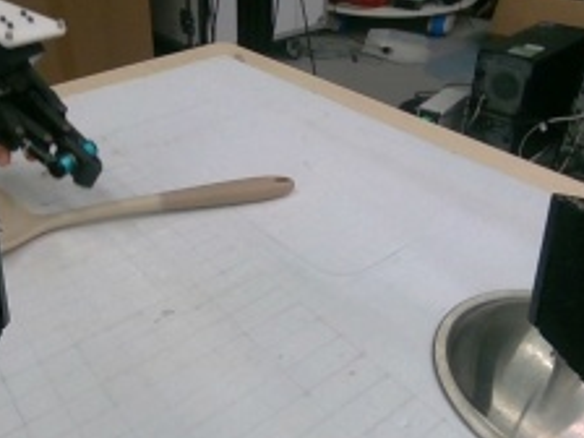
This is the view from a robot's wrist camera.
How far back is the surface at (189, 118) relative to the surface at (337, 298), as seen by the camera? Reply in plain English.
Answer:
The surface at (189, 118) sits deeper in the scene than the surface at (337, 298), by 23.5 cm.
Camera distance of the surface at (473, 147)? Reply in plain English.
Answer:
The z-distance from the camera to the surface at (473, 147) is 59.2 cm.
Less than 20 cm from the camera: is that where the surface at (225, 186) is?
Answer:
No
